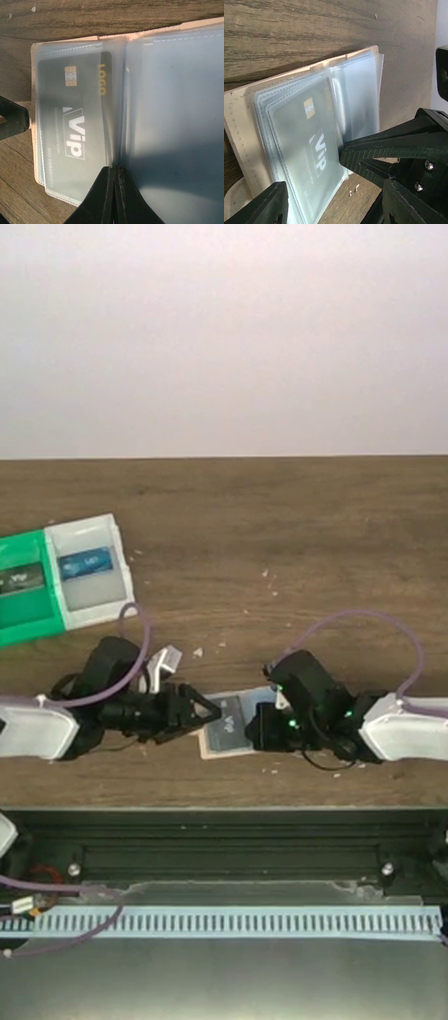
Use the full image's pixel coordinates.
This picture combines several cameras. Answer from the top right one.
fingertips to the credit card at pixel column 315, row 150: 13 mm to the left, then 4 mm up, then 32 mm forward.
